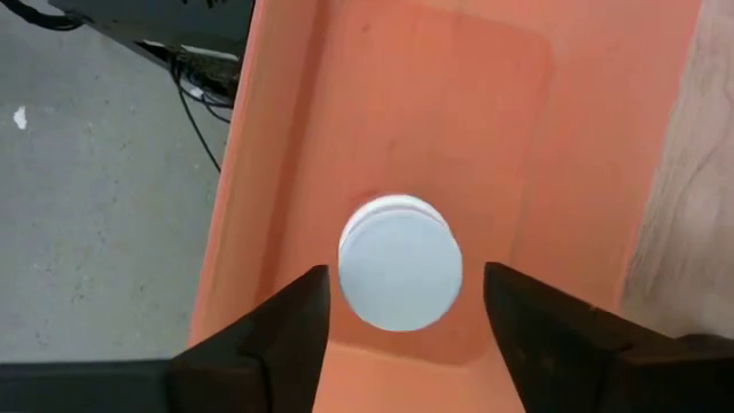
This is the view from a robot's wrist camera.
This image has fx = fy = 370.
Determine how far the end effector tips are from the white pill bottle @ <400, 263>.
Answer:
0.007 meters.
